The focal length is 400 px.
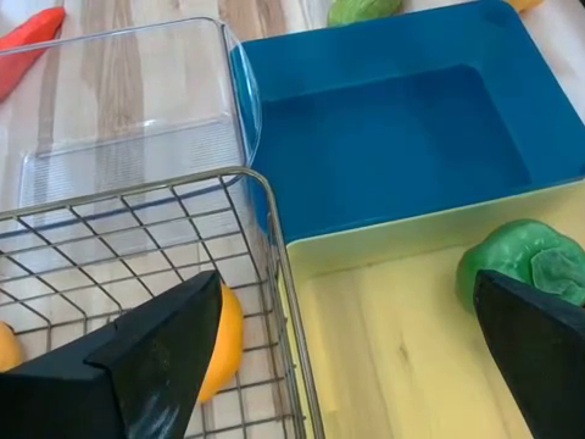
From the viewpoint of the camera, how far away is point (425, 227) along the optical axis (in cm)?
29.4

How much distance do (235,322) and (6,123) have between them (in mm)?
331

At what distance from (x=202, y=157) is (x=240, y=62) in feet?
0.341

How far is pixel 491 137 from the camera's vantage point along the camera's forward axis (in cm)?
36.5

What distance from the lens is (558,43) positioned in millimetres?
408

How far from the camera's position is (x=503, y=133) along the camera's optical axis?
365 mm

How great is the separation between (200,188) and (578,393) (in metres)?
0.333

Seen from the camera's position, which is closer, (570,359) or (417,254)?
(570,359)

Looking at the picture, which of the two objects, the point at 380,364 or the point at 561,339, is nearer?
the point at 561,339

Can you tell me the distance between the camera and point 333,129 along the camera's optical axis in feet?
1.252

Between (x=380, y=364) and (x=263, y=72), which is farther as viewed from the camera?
(x=263, y=72)

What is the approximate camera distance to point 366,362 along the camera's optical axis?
293mm

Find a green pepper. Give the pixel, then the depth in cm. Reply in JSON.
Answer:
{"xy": [527, 268], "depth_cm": 23.8}

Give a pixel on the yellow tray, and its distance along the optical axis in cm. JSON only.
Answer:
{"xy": [406, 342], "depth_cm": 29.6}

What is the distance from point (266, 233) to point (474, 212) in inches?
6.09

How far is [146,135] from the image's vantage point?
0.392m

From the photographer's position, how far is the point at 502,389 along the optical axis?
0.278 m

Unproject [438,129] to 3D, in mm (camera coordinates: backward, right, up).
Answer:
(-373, 140, 86)

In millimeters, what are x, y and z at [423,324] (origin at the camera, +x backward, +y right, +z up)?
(-301, 101, -82)

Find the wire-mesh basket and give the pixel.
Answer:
(100, 244)
